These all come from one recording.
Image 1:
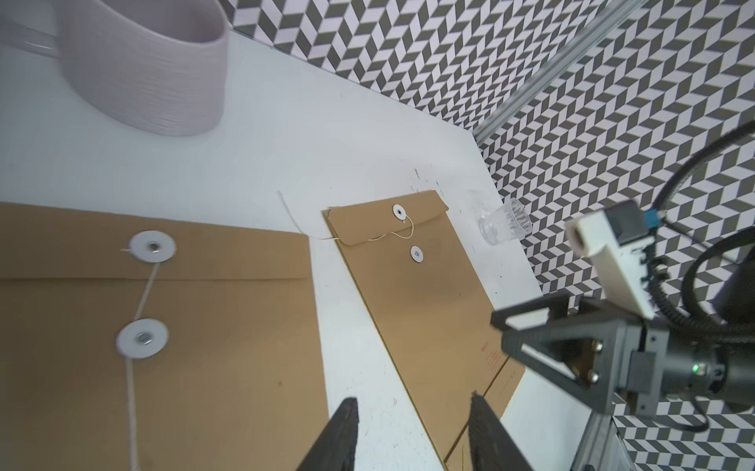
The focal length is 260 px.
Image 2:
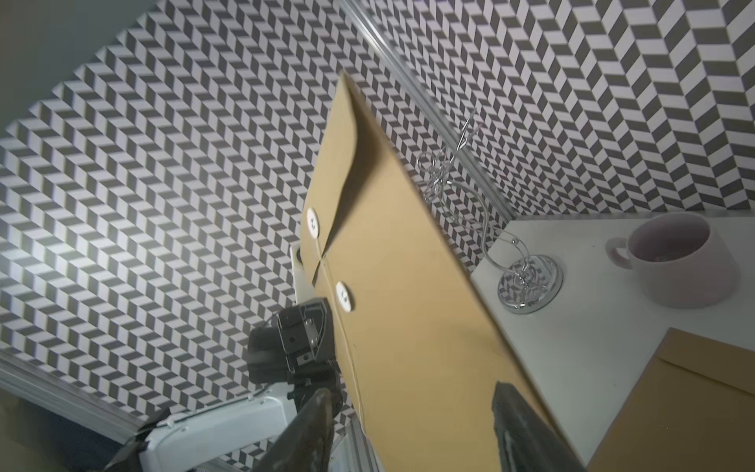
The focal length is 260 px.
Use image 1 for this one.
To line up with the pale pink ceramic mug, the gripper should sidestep left.
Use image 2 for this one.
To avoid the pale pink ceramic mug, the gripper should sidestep left.
